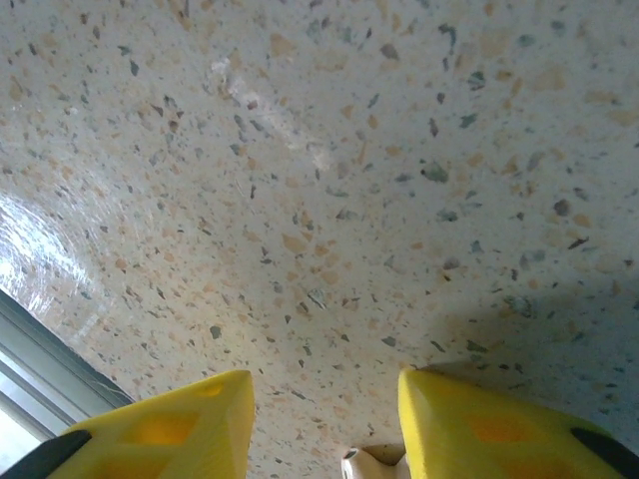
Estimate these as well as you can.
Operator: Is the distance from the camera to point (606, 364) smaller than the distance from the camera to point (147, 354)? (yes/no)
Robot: yes
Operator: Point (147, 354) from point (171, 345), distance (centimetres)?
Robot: 1.4
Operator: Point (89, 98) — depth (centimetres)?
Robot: 8.6
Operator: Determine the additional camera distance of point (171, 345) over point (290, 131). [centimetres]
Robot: 4.6
